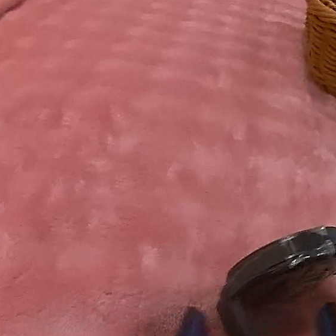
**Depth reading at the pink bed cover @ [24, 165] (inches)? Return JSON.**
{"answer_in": 6.3}

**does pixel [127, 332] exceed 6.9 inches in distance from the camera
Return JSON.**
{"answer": false}

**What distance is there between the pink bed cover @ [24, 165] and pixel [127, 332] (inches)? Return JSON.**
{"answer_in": 3.5}

